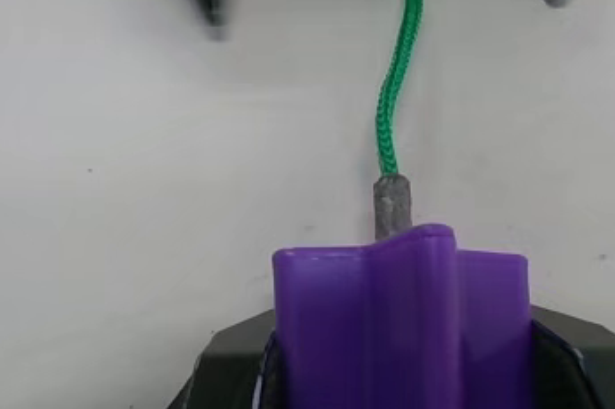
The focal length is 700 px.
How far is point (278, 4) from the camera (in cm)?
12.0
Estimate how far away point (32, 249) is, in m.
0.104
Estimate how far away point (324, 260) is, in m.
0.085
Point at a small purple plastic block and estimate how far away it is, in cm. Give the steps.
Location: (406, 328)
Endpoints: (286, 366), (529, 354)
Apparent size = sqrt((529 - 286)**2 + (366 - 354)**2) = 243 px
Physical size ~ 2.9 cm
Depth = focal length * physical size / apparent size = 700 * 2.9 / 243 = 8.4 cm
